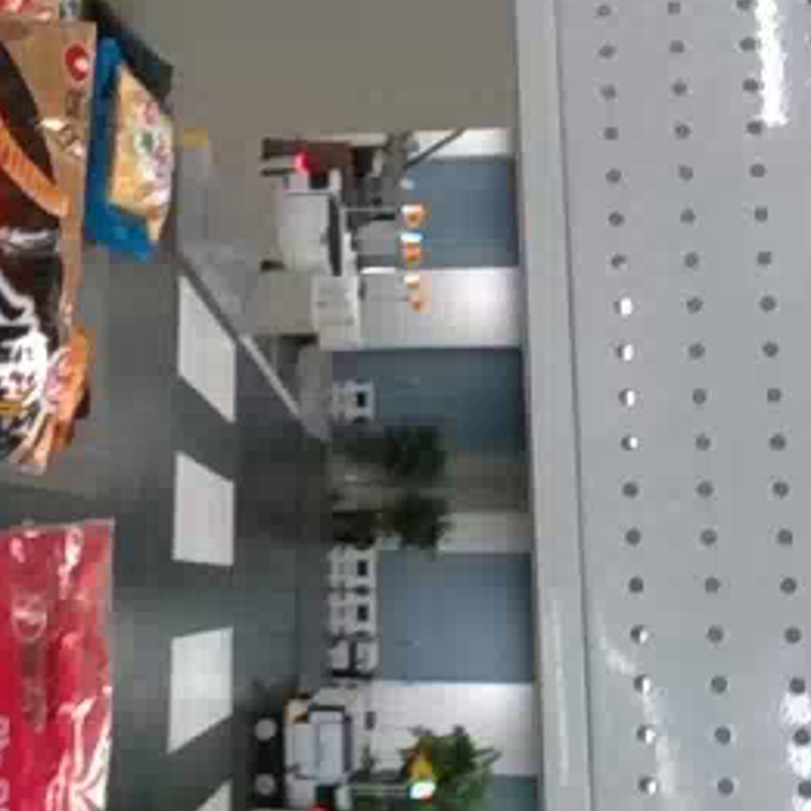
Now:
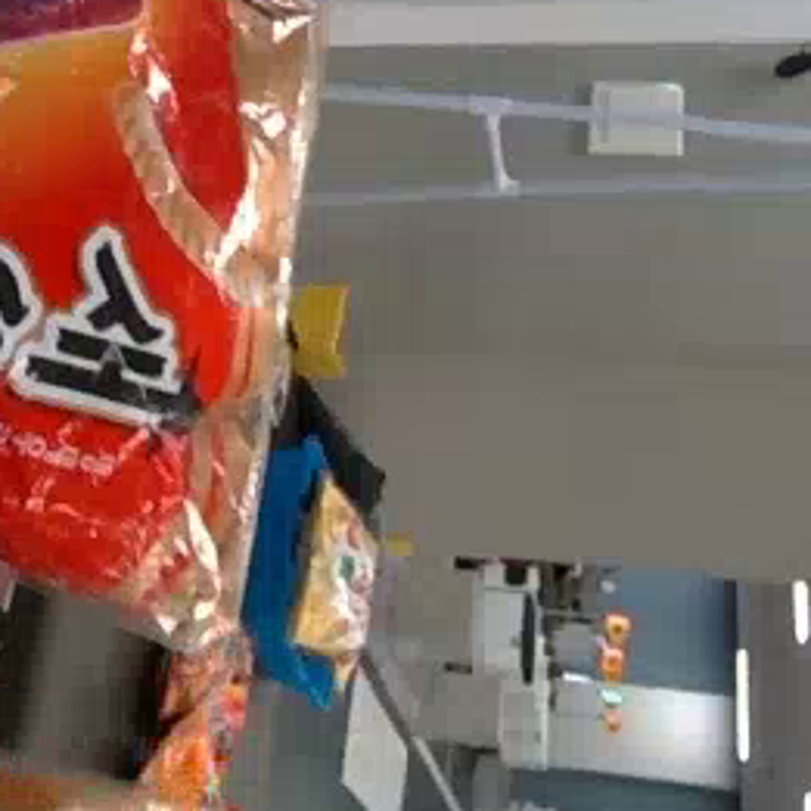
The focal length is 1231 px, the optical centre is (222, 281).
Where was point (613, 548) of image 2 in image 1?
[374, 117]
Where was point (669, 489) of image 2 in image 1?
[412, 58]
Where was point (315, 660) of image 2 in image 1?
[130, 219]
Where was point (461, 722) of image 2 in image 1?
[280, 314]
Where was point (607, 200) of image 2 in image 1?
out of view
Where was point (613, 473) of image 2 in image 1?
[365, 50]
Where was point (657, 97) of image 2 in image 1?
out of view
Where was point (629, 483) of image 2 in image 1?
[379, 56]
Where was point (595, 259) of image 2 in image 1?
out of view
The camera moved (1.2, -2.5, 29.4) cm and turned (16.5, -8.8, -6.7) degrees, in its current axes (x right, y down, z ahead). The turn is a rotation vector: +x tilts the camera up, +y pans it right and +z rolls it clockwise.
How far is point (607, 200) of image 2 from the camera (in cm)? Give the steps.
Match in image 1: out of view, so can't triangulate
Depth: about 157.8 cm
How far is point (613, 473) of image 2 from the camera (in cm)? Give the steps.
Match in image 1: (365, 50)
Lens distortion: small
With the camera's turn undone = (365, 50) rotated by (-16.5, 8.8, 6.7) degrees = (566, 436)
Shift in x = 566 - 613 = -47 px
Pixels from centre = 566 - 222 = 344 px
Depth = (focal length * move right - pixels from centre * move ahead) / shift = (1231 * 1.2 - 344 * 29.4) / (-47) = (1477.2 - 10113.6) / (-47) = -8636.4 / (-47) = 183.8 cm
